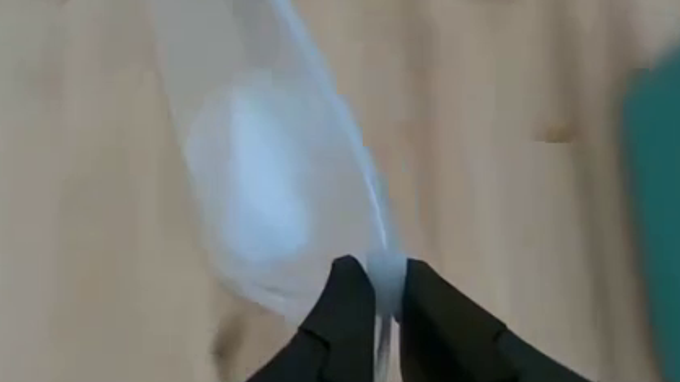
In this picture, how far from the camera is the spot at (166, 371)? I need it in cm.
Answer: 28.8 cm
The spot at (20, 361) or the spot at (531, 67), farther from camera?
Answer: the spot at (531, 67)
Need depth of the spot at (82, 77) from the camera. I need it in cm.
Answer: 31.5 cm
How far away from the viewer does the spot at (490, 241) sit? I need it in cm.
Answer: 34.0 cm
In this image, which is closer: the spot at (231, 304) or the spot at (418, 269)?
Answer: the spot at (418, 269)
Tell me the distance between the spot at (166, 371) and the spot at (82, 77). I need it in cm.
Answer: 18.0 cm
